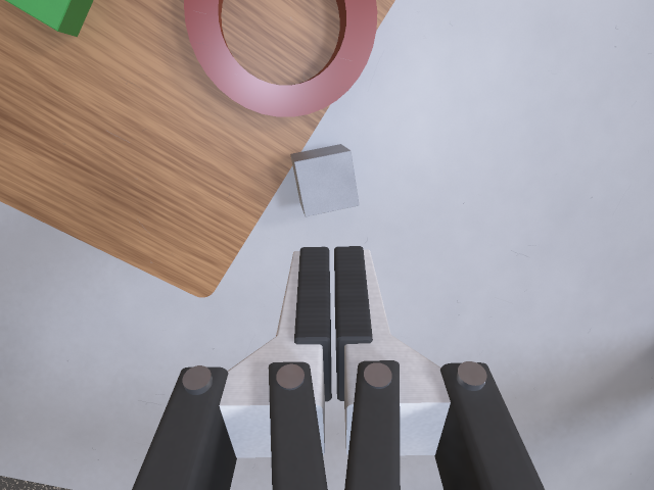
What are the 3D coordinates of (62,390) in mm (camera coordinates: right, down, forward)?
(-208, 115, 349)

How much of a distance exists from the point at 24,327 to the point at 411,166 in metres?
0.31

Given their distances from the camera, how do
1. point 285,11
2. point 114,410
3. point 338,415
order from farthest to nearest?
point 338,415 > point 114,410 > point 285,11

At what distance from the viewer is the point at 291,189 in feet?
1.06

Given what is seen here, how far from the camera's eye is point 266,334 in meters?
0.36

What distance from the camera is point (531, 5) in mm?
304

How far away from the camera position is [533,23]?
0.31 metres

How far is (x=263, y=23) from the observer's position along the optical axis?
28.4 cm

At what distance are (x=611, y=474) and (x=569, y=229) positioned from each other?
0.30 metres

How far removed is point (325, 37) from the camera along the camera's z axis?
0.956ft

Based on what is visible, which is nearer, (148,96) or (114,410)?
(148,96)

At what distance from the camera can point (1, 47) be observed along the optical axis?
10.53 inches

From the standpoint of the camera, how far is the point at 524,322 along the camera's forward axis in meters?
0.39

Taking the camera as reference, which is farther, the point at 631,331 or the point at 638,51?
the point at 631,331

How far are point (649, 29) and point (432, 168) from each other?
0.18 m

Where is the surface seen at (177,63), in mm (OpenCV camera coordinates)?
(-96, -116, 284)

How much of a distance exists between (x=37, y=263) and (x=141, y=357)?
102mm

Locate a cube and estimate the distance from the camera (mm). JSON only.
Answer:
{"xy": [325, 180], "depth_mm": 285}
